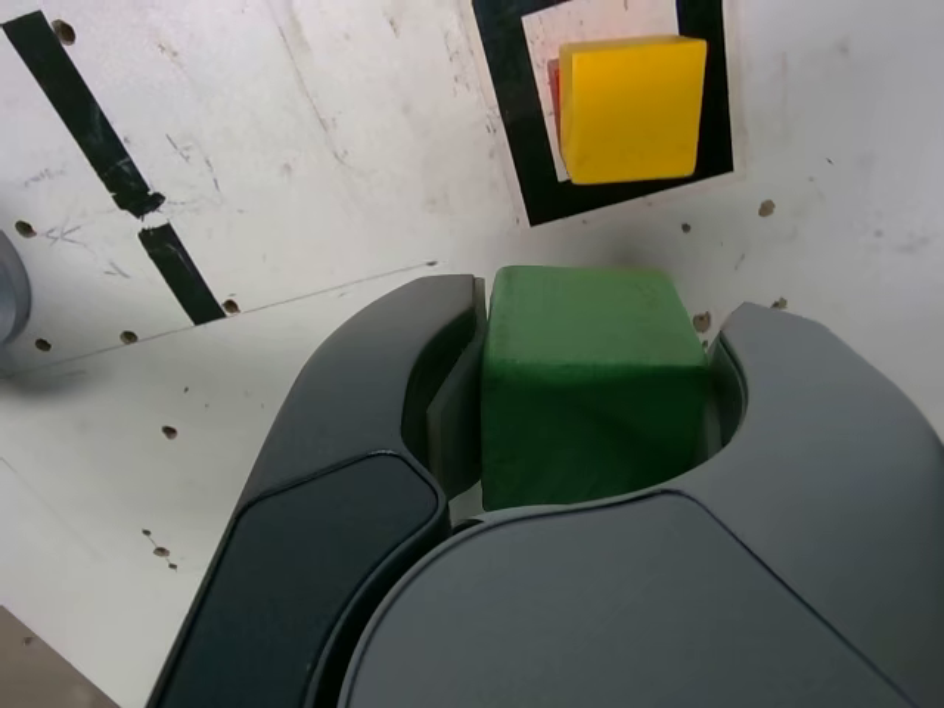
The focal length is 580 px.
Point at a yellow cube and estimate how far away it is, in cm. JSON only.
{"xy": [630, 92], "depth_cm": 19.0}
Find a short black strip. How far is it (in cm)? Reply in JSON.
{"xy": [162, 244], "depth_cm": 29.2}
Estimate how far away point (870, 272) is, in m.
0.288
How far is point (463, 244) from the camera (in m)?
0.288
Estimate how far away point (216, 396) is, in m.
0.344
